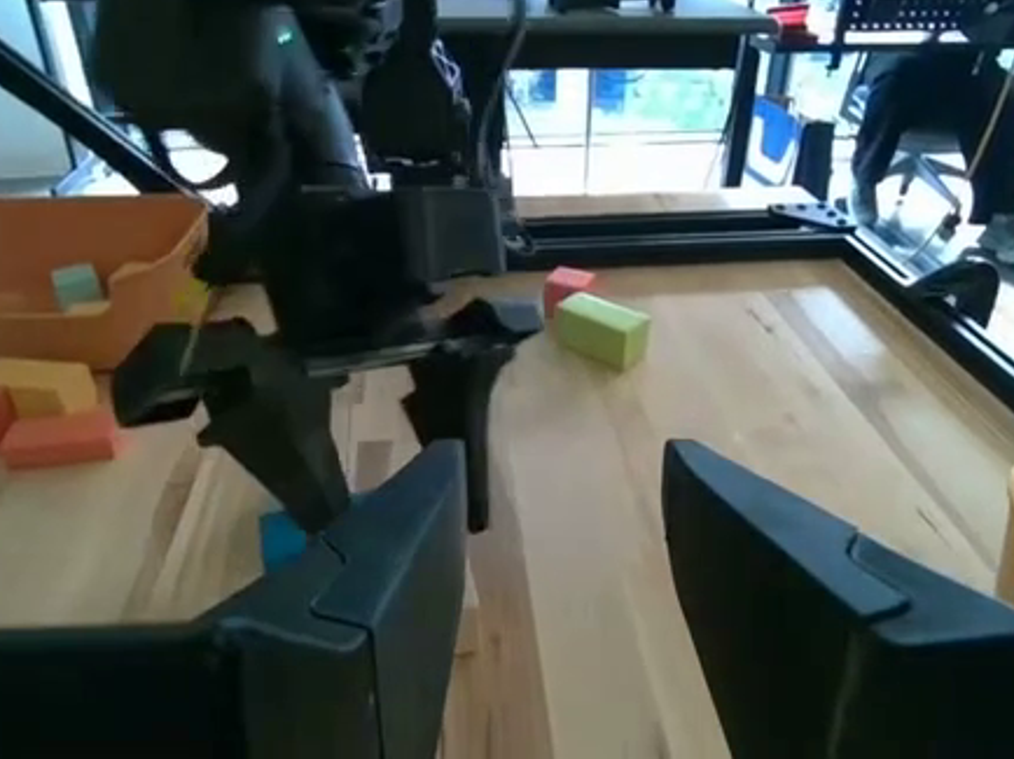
What would you say the width of the yellow-green block @ (599, 328) is? Tell me briefly.
Answer:
The yellow-green block @ (599, 328) is approximately 4.0 centimeters in width.
wondering how long the yellow-green block @ (599, 328) is
Tell me briefly.
Answer:
Lengthwise, the yellow-green block @ (599, 328) comes in at around 6.5 centimeters.
